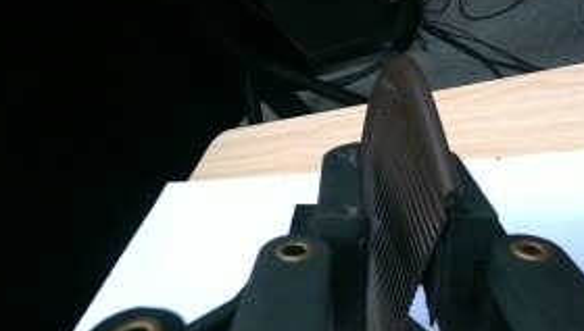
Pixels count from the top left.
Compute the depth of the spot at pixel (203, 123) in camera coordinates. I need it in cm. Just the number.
155.4
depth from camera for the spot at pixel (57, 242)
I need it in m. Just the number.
1.183
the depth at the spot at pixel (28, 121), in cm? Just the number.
114.6
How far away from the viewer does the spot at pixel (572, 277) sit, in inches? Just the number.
2.4
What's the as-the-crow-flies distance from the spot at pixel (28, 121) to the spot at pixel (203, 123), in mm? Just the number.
525
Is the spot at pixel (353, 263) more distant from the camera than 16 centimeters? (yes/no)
No.
